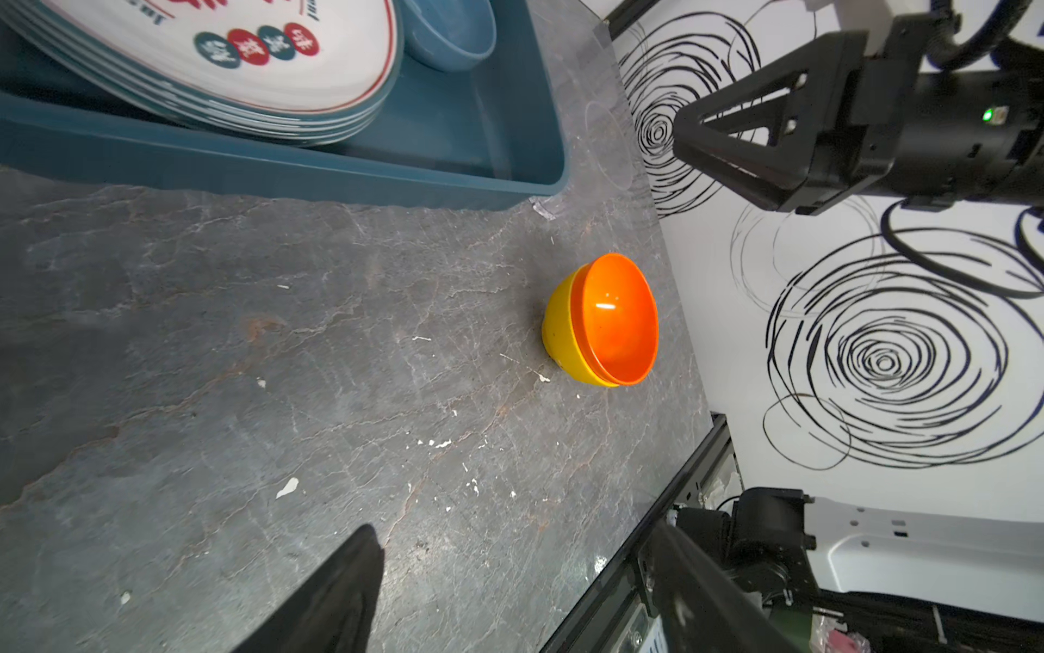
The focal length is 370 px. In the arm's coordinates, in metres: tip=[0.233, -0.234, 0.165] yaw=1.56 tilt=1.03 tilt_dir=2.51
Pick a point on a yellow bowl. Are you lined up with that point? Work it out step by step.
Yellow bowl: at (560, 336)
Going straight down, the gripper lands at: (313, 497)
Gap right in the picture ~ 0.171 m
Gap up in the picture ~ 0.114 m
Picture right, in the arm's axes = (cos(yaw), sin(yaw)) = (cos(1.56), sin(1.56)) = (0.011, 1.000)
Picture up, in the arm's axes = (-sin(yaw), cos(yaw)) = (-1.000, 0.011)
Move = gap right * picture right + gap up * picture up = 0.171 * (0.011, 1.000) + 0.114 * (-1.000, 0.011) = (-0.112, 0.172) m
Target = tip + move = (0.233, -0.234) + (-0.112, 0.172) = (0.121, -0.062) m
Length of the move = sqrt((-0.112)**2 + 0.172**2) = 0.205 m
Lined up (within 0.02 m)? 0.205 >= 0.02, so no
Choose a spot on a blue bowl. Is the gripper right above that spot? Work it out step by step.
Blue bowl: at (447, 46)
Going straight down, the gripper lands at: (313, 497)
Gap right in the picture ~ 0.035 m
Gap up in the picture ~ 0.303 m
Picture right, in the arm's axes = (cos(yaw), sin(yaw)) = (cos(1.56), sin(1.56)) = (0.011, 1.000)
Picture up, in the arm's axes = (-sin(yaw), cos(yaw)) = (-1.000, 0.011)
Move = gap right * picture right + gap up * picture up = 0.035 * (0.011, 1.000) + 0.303 * (-1.000, 0.011) = (-0.303, 0.038) m
Target = tip + move = (0.233, -0.234) + (-0.303, 0.038) = (-0.070, -0.196) m
Length of the move = sqrt((-0.303)**2 + 0.038**2) = 0.305 m
Lined up (within 0.02 m)? 0.305 >= 0.02, so no
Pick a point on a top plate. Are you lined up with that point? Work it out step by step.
Top plate: at (269, 55)
Going straight down, the gripper lands at: (313, 497)
Gap right in the picture ~ -0.065 m
Gap up in the picture ~ 0.219 m
Picture right, in the arm's axes = (cos(yaw), sin(yaw)) = (cos(1.56), sin(1.56)) = (0.011, 1.000)
Picture up, in the arm's axes = (-sin(yaw), cos(yaw)) = (-1.000, 0.011)
Move = gap right * picture right + gap up * picture up = -0.065 * (0.011, 1.000) + 0.219 * (-1.000, 0.011) = (-0.220, -0.063) m
Target = tip + move = (0.233, -0.234) + (-0.220, -0.063) = (0.013, -0.297) m
Length of the move = sqrt((-0.220)**2 + (-0.063)**2) = 0.229 m
Lined up (within 0.02 m)? 0.229 >= 0.02, so no
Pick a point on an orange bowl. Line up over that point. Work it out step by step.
Orange bowl: at (610, 297)
Going straight down, the gripper lands at: (313, 497)
Gap right in the picture ~ 0.233 m
Gap up in the picture ~ 0.161 m
Picture right, in the arm's axes = (cos(yaw), sin(yaw)) = (cos(1.56), sin(1.56)) = (0.011, 1.000)
Picture up, in the arm's axes = (-sin(yaw), cos(yaw)) = (-1.000, 0.011)
Move = gap right * picture right + gap up * picture up = 0.233 * (0.011, 1.000) + 0.161 * (-1.000, 0.011) = (-0.158, 0.235) m
Target = tip + move = (0.233, -0.234) + (-0.158, 0.235) = (0.075, 0.001) m
Length of the move = sqrt((-0.158)**2 + 0.235**2) = 0.283 m
Lined up to begin with (within 0.02 m)? 0.283 >= 0.02, so no
